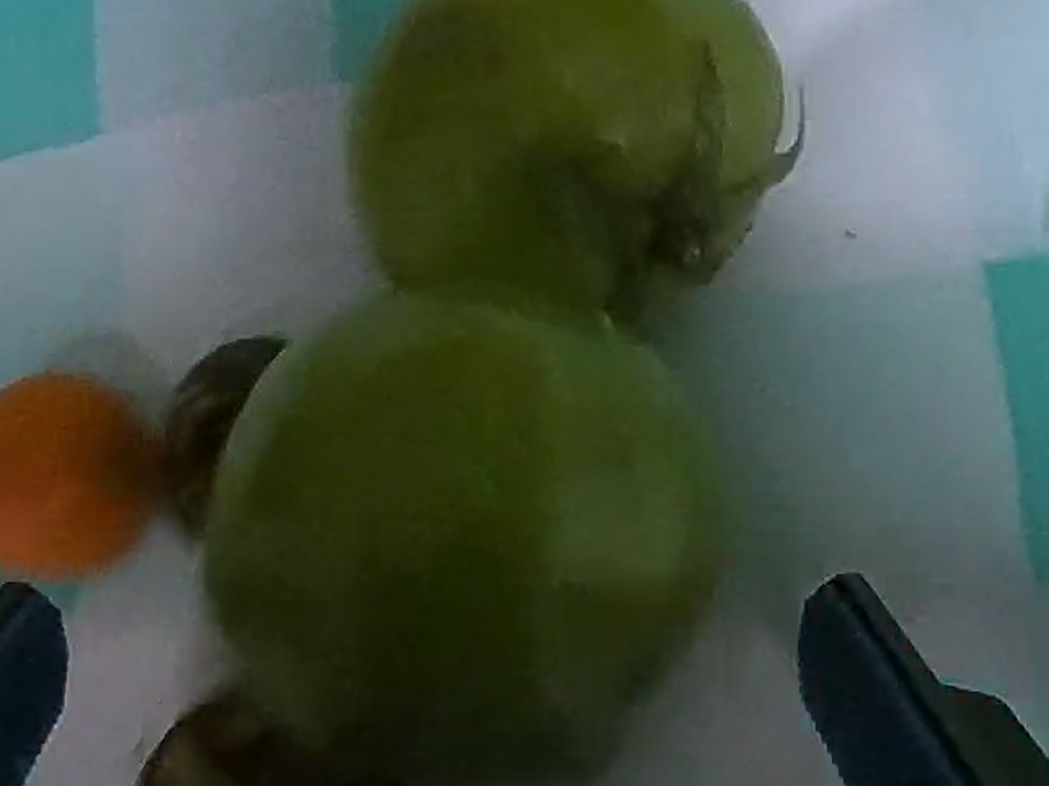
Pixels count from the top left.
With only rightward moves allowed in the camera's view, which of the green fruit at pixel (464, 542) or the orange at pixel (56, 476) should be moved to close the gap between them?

the orange

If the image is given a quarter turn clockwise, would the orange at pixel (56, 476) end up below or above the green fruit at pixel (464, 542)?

above

